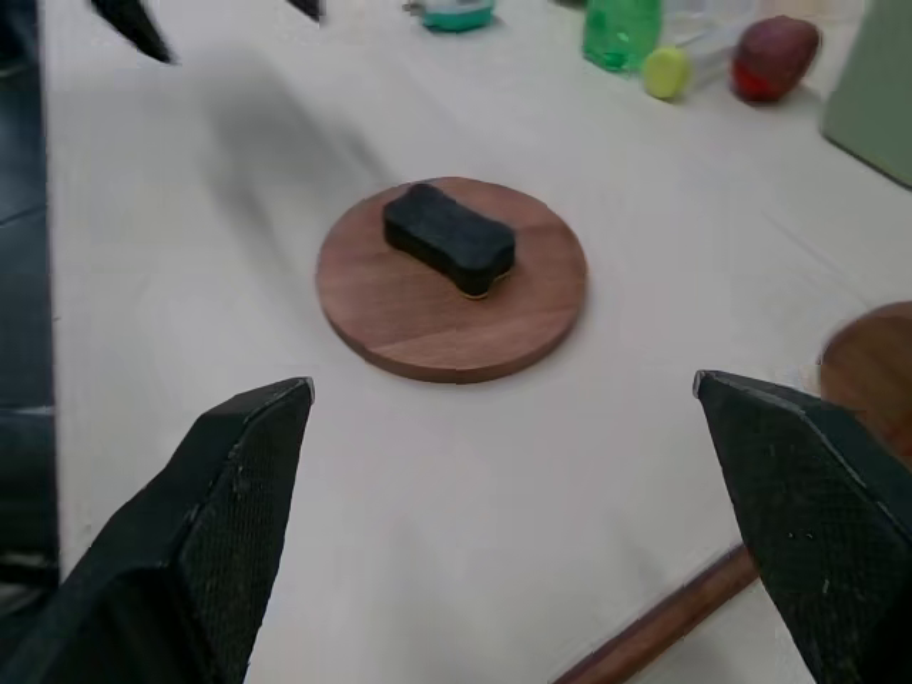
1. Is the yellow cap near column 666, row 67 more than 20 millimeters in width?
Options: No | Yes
Yes
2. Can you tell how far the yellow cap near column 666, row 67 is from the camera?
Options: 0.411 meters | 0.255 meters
0.411 meters
